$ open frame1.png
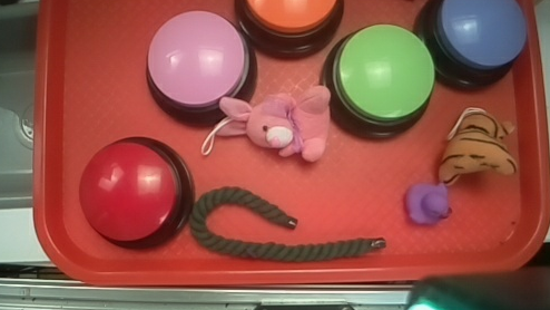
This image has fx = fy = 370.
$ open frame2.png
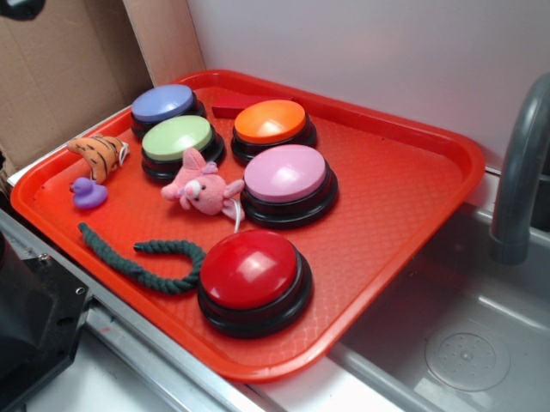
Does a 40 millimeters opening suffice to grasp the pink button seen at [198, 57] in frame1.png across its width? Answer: No
